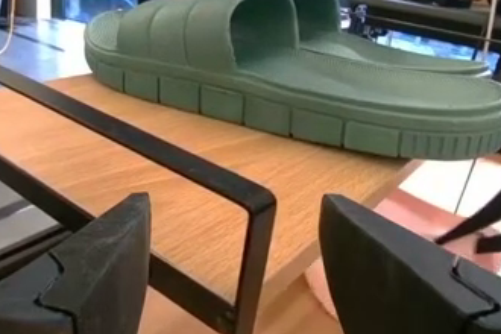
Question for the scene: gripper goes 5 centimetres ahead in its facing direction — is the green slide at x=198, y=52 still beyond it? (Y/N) Y.
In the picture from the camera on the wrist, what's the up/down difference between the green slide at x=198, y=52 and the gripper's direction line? Up: 1.1 centimetres.
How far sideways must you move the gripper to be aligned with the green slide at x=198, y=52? Left: 0.9 centimetres.
